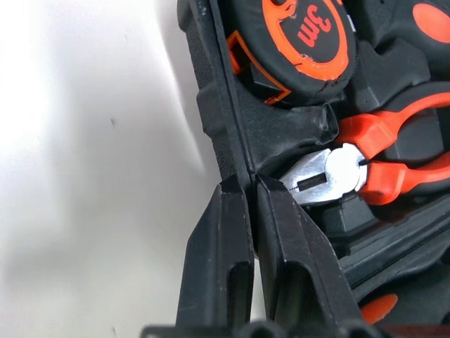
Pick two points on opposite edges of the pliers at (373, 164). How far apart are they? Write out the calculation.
Real span ≈ 3.9 cm
Endpoints: (360, 114), (383, 204)
Span in the image = sqrt((383 - 360)^2 + (204 - 114)^2) = 93 px
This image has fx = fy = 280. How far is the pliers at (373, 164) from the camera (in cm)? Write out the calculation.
Depth = focal length * real span / span in the image = 280 * 3.9 / 93 = 11.7 cm
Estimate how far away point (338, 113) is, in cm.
12.5
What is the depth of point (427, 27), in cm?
13.9
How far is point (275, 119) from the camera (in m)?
0.106
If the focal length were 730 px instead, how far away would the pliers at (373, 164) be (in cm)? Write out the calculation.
Depth = focal length * real span / span in the image = 730 * 3.9 / 93 = 30.6 cm
